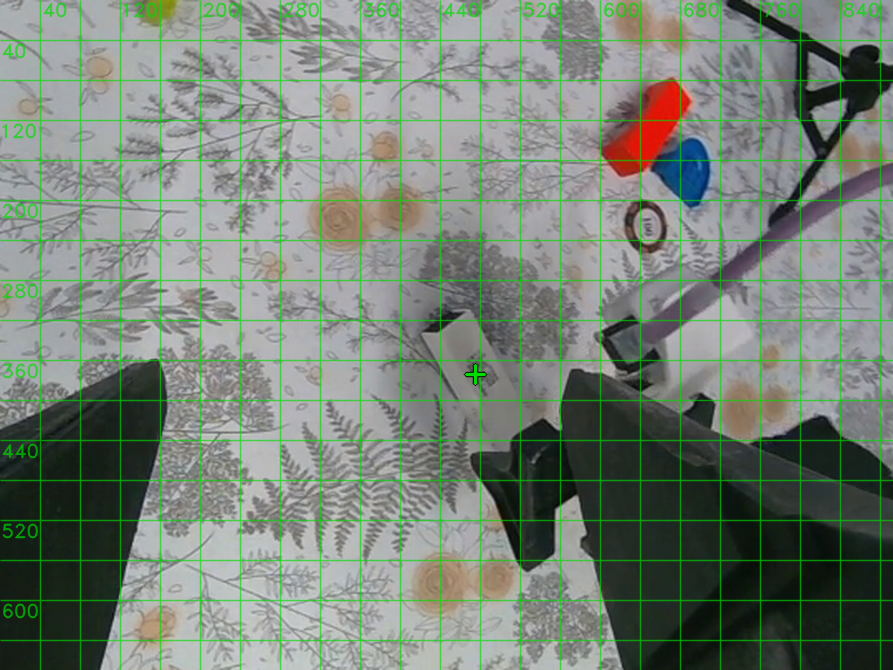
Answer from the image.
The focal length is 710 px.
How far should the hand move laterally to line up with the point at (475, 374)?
Right 6.6cm

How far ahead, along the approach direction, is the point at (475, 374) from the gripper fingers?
Roughly 17.1cm

